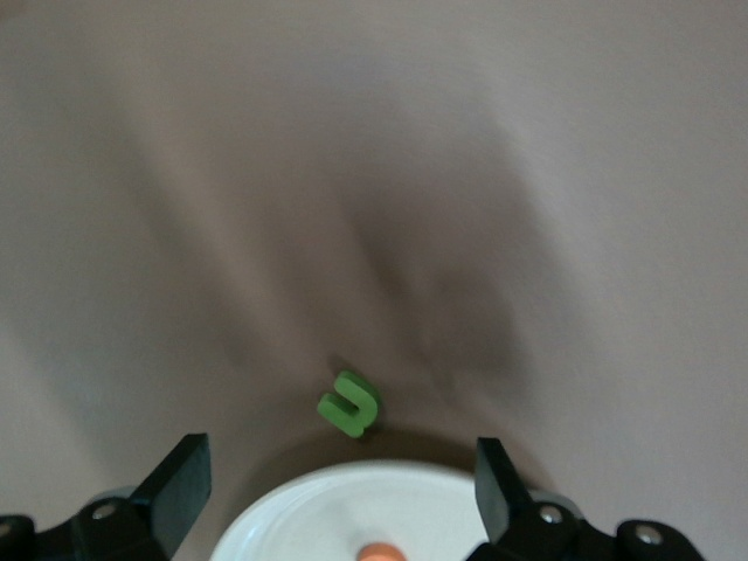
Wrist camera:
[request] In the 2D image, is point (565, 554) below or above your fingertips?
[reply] Below.
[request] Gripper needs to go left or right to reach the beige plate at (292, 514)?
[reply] Left.
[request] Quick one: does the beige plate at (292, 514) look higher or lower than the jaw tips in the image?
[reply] Lower.
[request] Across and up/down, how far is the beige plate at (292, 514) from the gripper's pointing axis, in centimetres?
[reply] Left by 3.0 centimetres, down by 5.9 centimetres.
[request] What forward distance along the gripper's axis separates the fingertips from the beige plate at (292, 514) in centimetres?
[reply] 4.8 centimetres.
